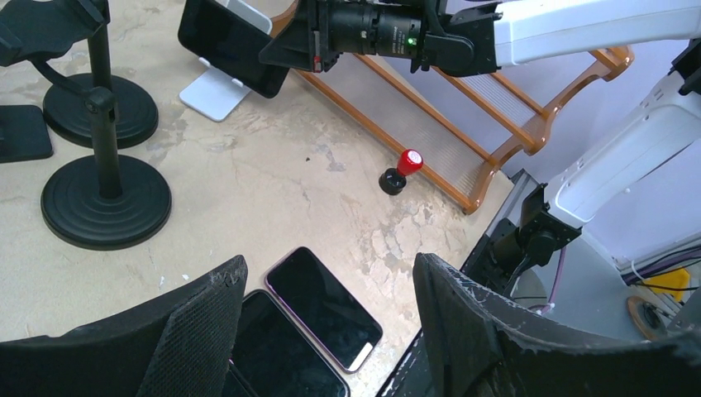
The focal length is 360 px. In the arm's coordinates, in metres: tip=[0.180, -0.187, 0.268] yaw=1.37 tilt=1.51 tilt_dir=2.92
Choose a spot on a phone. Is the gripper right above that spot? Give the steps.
Phone: pixel (336, 320)
Going straight down, the gripper lands at: (231, 383)
Error right in the image ≈ 0.101 m
Error up in the image ≈ 0.074 m
Image right, in the arm's axes = (cos(yaw), sin(yaw)) = (cos(1.37), sin(1.37)) = (0.199, 0.980)
Image up, in the arm's axes = (-sin(yaw), cos(yaw)) = (-0.980, 0.199)
Move = error right · image right + error up · image up = 0.101 · (0.199, 0.980) + 0.074 · (-0.980, 0.199) = (-0.052, 0.114) m
Target = tip + move = (0.180, -0.187) + (-0.052, 0.114) = (0.128, -0.073) m
Length of the move = √((-0.052)² + 0.114²) = 0.125 m
Lined up (within 0.02 m)? 0.125 ≥ 0.02, so no
